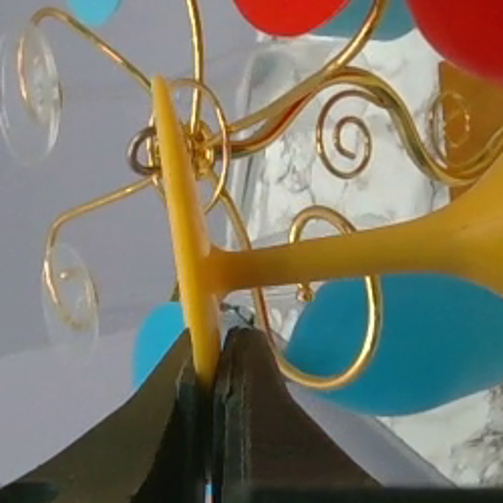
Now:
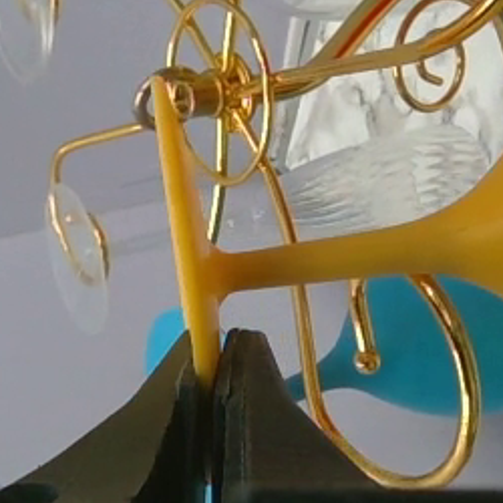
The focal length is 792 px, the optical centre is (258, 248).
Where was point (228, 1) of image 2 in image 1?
[195, 81]
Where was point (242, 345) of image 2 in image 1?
on the gripper
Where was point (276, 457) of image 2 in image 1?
on the gripper
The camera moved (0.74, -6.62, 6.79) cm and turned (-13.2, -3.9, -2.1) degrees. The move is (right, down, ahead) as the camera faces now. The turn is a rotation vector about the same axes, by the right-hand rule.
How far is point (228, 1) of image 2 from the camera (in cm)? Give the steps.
In image 1: (195, 81)
Lens distortion: small
With the camera's turn undone = (195, 81) rotated by (13.2, 3.9, 2.1) degrees = (257, -124)
Shift in y = -124 - 1 = -125 px
Pixels from centre = -124 - 248 = -372 px
Depth = (focal length * move down - pixels from centre * move ahead) / shift = (792 * (-6.62) - (-372) * 6.79) / (-125) = (-5243.04 - (-2525.88)) / (-125) = -2717.16 / (-125) = 21.7 cm
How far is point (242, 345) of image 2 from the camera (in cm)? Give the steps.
In image 1: it moves with the camera, so can't triangulate
Estimated depth ≈ 13.0 cm
